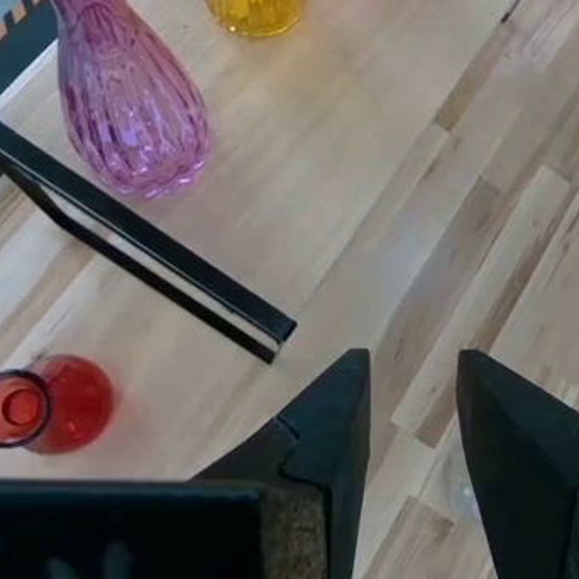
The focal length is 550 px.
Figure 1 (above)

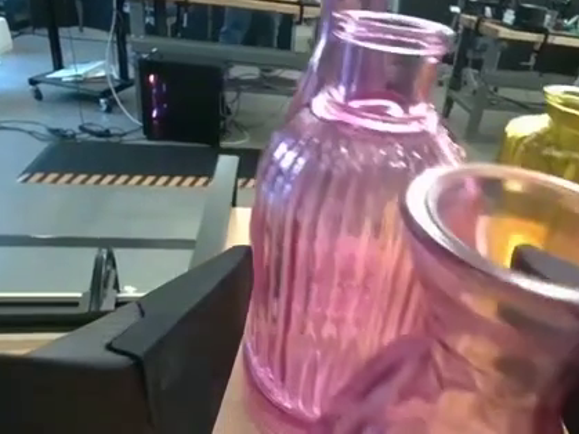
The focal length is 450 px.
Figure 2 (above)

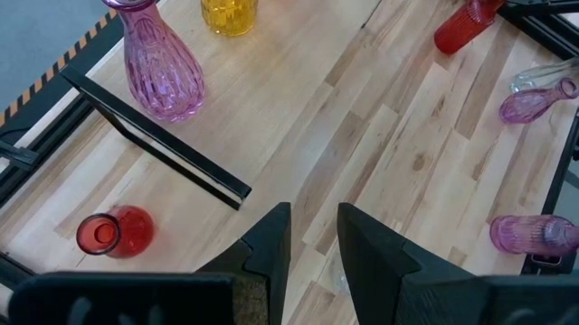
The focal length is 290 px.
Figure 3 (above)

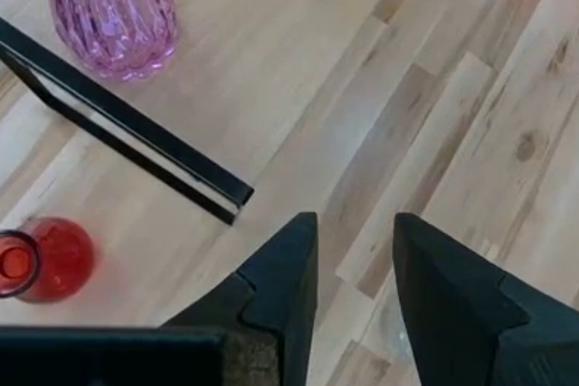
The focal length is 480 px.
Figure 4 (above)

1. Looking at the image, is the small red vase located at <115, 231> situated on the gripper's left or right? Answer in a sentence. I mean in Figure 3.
To line up with the small red vase located at <115, 231>, the gripper must shift left.
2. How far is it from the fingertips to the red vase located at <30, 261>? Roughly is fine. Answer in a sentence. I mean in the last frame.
From the fingertips, the distance to the red vase located at <30, 261> comes to 0.29 m.
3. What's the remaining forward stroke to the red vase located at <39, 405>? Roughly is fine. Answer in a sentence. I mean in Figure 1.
The gripper's remaining advance to be level with the red vase located at <39, 405> is 0.17 m.
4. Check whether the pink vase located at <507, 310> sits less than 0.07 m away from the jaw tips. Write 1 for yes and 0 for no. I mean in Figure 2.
1
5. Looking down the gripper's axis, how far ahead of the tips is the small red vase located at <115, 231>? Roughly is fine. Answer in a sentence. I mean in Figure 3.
Counting only the direction the gripper points, the small red vase located at <115, 231> is ahead of the jaw tips by 0.17 m.
